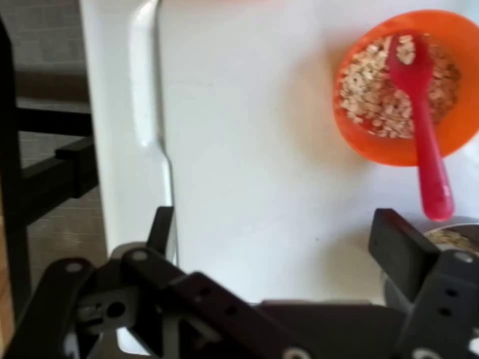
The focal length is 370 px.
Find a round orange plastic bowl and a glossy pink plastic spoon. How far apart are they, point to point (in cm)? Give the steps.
Round orange plastic bowl: pixel (477, 75), depth ≈ 29.0 cm
Glossy pink plastic spoon: pixel (427, 134), depth ≈ 28.8 cm
Gap across the image ≈ 6.3 cm
Depth gap = 29.0 − 28.8 = 0.2 cm
Total distance = √(gap across the image² + depth gap²) = √(6.3² + 0.2²) = 6.3 cm
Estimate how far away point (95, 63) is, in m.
0.378
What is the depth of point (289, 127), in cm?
35.7
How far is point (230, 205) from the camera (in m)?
0.395
